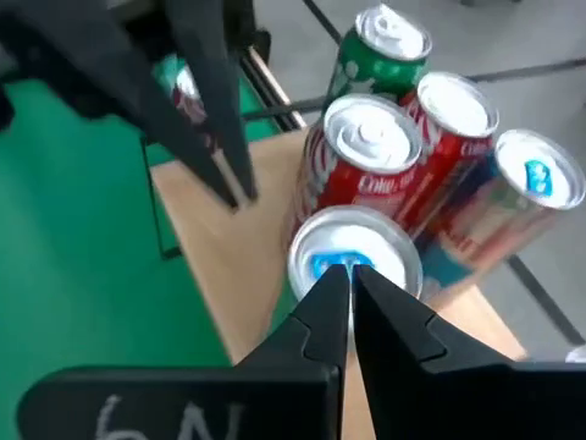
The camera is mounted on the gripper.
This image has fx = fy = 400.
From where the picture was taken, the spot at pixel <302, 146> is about 14.1 in away.
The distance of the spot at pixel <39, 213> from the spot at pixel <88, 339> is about 6.1 in.
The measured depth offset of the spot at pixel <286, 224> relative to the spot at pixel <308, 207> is 1.9 in.
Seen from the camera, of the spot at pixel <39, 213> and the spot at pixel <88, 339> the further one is the spot at pixel <39, 213>.
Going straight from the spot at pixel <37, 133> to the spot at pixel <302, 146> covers 13.6 in.
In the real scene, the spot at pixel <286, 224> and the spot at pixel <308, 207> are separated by 2.0 in, point to point.
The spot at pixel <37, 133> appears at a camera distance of 19.5 in.
